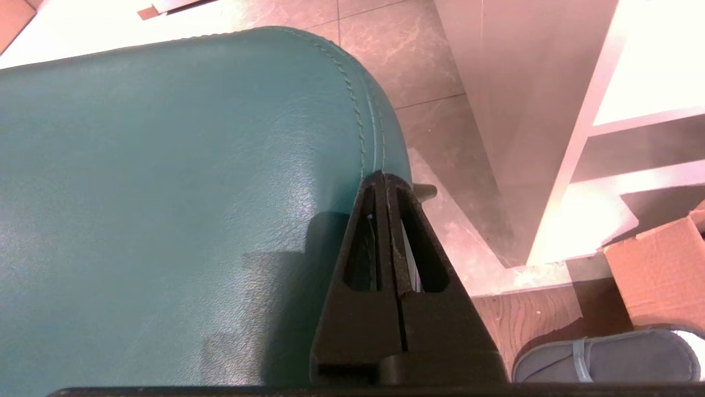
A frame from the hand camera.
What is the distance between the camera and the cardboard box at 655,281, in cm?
About 51.8 cm.
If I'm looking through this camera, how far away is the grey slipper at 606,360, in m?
About 0.510 m.
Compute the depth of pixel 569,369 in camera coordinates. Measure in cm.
About 54.4 cm.
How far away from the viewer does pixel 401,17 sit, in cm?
About 130.9 cm.
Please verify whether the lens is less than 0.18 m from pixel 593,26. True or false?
False.
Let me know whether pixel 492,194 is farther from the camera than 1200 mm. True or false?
False.
